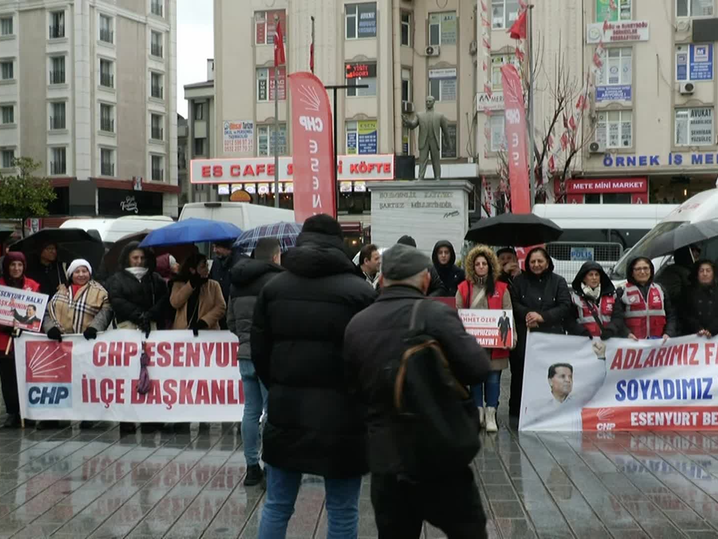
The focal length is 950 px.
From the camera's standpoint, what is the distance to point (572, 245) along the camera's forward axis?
66.9 ft

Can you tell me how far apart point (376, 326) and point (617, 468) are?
13.5 ft

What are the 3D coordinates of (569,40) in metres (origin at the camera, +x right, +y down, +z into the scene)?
(8.63, -9.41, 38.63)

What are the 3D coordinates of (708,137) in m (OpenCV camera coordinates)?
(14.15, -5.34, 37.91)

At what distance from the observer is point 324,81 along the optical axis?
143ft

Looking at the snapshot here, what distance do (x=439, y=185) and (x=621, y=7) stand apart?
23610 millimetres

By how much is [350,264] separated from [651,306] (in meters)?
5.48

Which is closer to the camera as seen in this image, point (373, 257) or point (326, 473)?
point (326, 473)

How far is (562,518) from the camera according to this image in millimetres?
5998

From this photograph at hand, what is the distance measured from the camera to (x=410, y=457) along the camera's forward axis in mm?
3878

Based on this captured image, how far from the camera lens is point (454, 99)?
144ft

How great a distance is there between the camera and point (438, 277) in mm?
9377

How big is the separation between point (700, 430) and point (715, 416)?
0.20m

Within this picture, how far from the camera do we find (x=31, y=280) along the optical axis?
9.73 meters

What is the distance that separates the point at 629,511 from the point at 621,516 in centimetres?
15

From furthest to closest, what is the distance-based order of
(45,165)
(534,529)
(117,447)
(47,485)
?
(45,165) > (117,447) > (47,485) > (534,529)

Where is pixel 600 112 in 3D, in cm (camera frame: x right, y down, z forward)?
(996, -648, 3880)

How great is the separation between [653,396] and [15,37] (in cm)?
5936

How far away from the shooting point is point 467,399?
13.1 feet

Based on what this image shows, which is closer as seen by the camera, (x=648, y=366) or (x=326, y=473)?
(x=326, y=473)

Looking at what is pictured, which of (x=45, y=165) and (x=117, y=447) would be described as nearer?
(x=117, y=447)

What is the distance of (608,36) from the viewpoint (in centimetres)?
3848

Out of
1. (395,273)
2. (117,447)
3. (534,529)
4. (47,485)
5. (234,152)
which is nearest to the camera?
(395,273)
